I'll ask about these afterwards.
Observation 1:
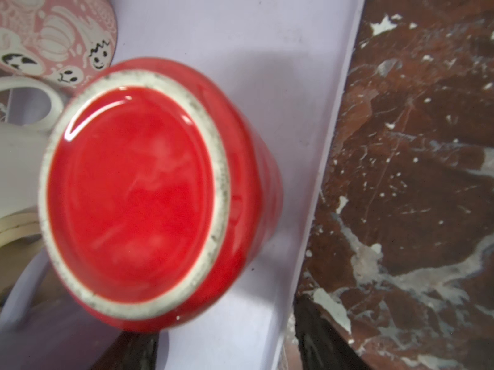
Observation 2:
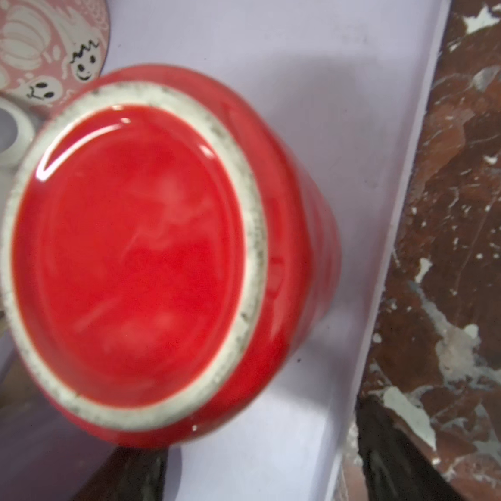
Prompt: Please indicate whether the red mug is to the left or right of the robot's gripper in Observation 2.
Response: left

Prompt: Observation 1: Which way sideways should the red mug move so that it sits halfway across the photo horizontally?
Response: right

